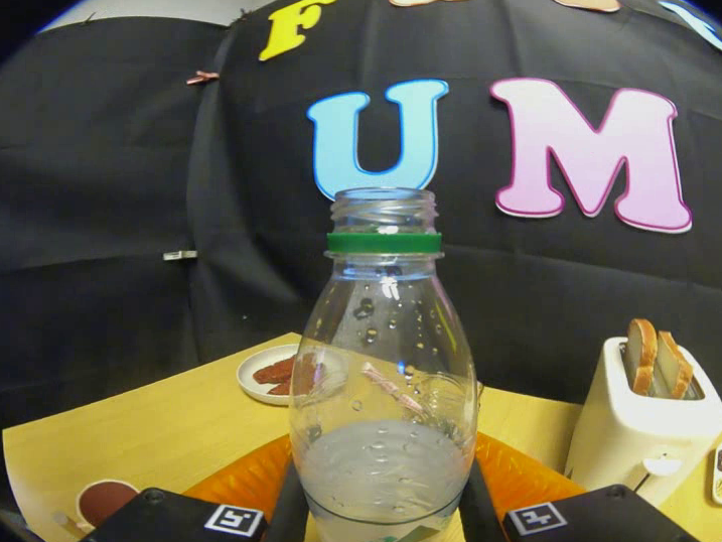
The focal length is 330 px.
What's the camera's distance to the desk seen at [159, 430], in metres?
About 0.366 m.
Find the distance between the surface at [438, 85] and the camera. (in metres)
About 0.513 m.
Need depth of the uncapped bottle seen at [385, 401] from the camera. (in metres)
About 0.080 m.
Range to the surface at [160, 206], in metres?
About 0.921 m.
